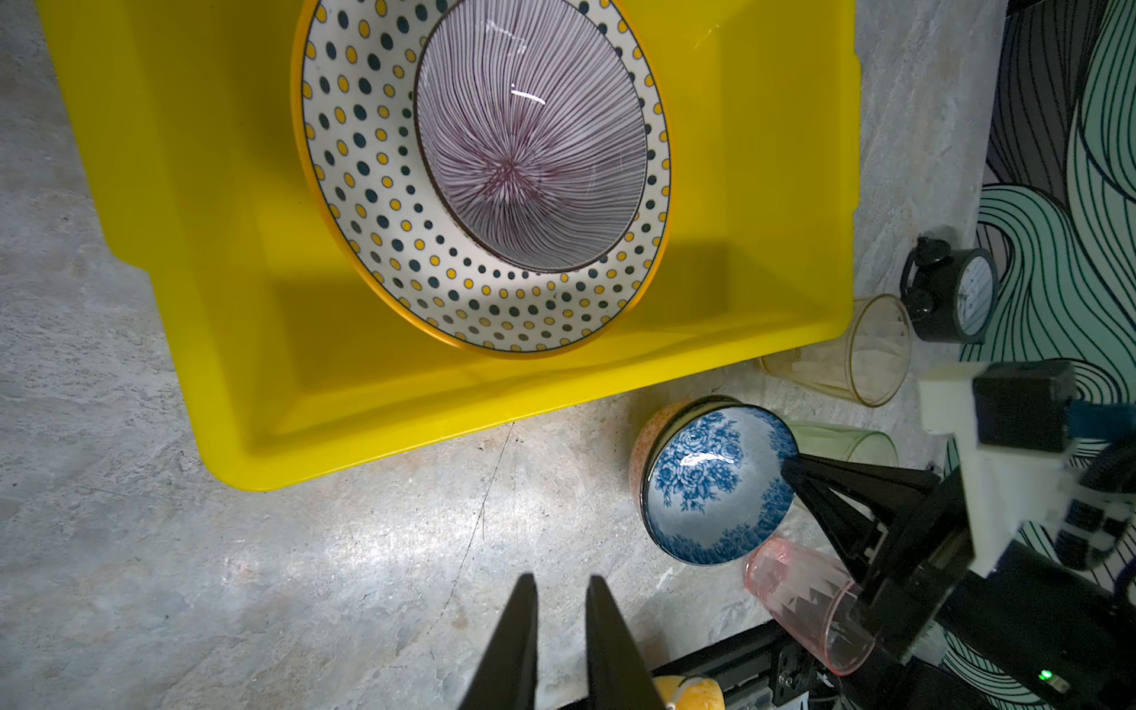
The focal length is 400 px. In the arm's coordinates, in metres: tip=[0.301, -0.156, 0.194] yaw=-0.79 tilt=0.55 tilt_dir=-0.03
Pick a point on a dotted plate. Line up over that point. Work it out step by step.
Dotted plate: at (483, 304)
Where the gripper would land: (441, 421)
Gap right in the picture ≈ 0.019 m
Gap up in the picture ≈ 0.069 m
Picture right, in the arm's axes = (cos(yaw), sin(yaw)) = (cos(-0.79), sin(-0.79)) = (0.704, -0.710)
Picture up, in the arm's axes = (-sin(yaw), cos(yaw)) = (0.710, 0.704)
Move = gap right * picture right + gap up * picture up = 0.019 * (0.704, -0.710) + 0.069 * (0.710, 0.704) = (0.062, 0.035) m
Target = tip + move = (0.301, -0.156) + (0.062, 0.035) = (0.363, -0.121) m
Distance to move = sqrt(0.062^2 + 0.035^2) = 0.071 m
Lined up to begin with (within 0.02 m)? 0.071 >= 0.02, so no
